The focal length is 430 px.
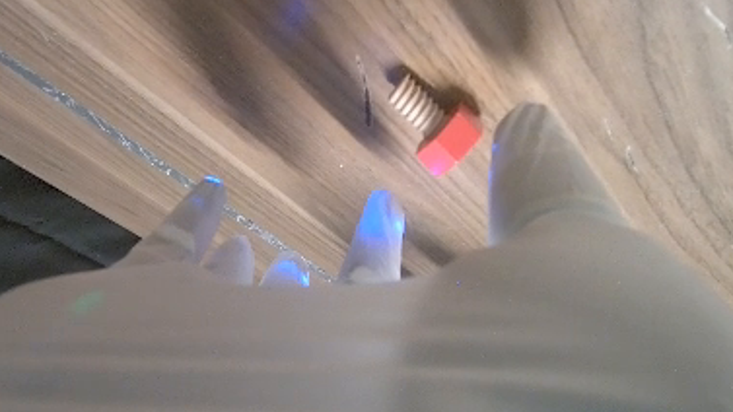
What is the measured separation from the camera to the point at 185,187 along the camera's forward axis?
33.1 centimetres

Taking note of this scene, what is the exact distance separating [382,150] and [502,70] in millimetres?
70

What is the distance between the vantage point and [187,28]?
0.182 meters

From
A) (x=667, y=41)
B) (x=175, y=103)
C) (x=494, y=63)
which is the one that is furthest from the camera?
(x=175, y=103)

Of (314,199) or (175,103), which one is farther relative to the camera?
(314,199)

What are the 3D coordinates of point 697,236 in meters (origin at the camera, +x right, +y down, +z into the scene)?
(0.131, 0.013, 0.197)

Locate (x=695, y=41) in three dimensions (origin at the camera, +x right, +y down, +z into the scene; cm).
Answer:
(8.5, -3.9, 13.2)

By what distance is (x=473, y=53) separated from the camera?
0.505 feet

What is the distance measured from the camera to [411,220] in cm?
26.3

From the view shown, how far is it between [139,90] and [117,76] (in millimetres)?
13

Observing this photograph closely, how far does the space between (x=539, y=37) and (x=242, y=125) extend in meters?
0.149

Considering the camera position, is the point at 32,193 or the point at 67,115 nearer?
the point at 67,115

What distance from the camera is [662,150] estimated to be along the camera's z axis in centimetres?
16.5

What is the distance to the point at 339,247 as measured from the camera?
0.330m

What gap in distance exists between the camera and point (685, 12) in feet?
0.413

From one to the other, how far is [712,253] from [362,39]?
0.551 feet

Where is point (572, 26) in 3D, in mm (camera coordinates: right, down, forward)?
(57, -46, 137)

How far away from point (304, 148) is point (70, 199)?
404 mm

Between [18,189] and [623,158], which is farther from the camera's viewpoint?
[18,189]

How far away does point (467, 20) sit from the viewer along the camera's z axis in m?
0.144

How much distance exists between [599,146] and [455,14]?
72 millimetres

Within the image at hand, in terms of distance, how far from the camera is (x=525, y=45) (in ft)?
0.480

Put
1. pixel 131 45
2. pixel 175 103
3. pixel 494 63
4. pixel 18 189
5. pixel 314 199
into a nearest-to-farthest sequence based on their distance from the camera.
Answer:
pixel 494 63, pixel 131 45, pixel 175 103, pixel 314 199, pixel 18 189
